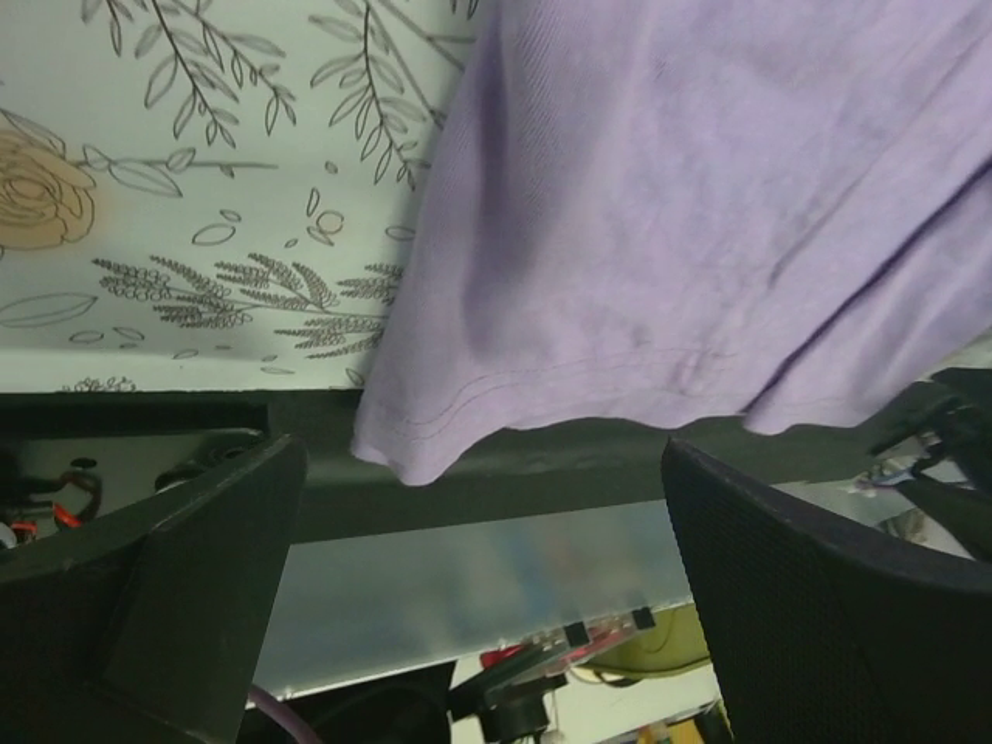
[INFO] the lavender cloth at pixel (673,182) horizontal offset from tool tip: 4.8 centimetres to the right.
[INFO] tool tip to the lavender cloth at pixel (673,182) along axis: 5.0 centimetres.
